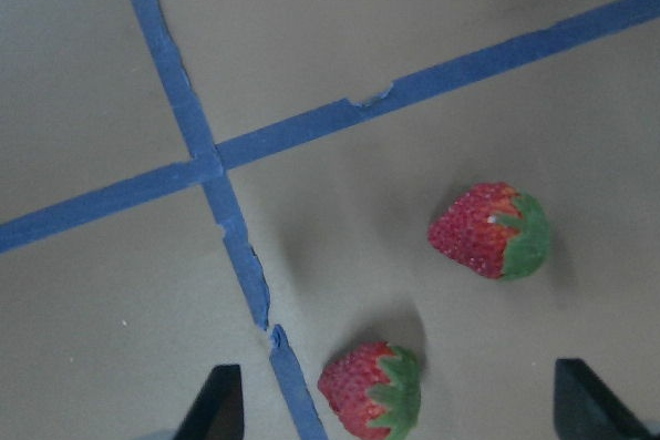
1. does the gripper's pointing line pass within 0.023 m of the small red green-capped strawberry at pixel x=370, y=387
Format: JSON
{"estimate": true}
